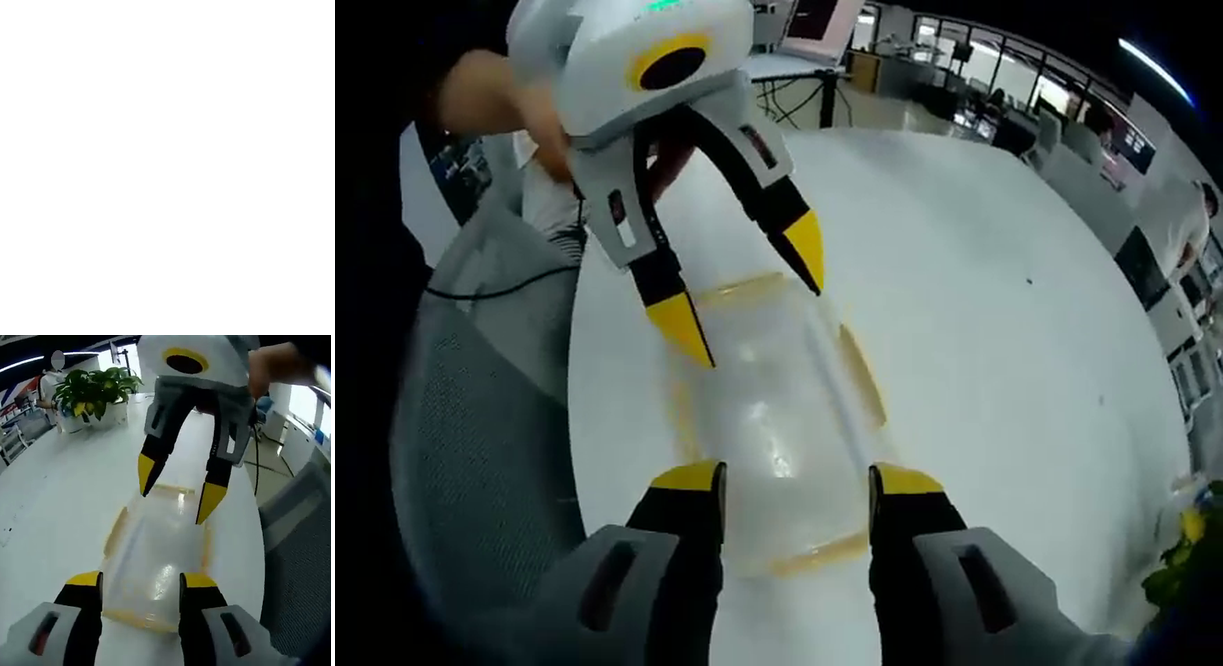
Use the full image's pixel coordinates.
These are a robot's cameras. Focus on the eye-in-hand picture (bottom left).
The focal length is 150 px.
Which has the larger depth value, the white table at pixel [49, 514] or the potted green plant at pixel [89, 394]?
The potted green plant, by depth.
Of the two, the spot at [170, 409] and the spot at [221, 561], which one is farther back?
Looks like the spot at [221, 561].
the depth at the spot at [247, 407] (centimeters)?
It's about 8.8 cm away.
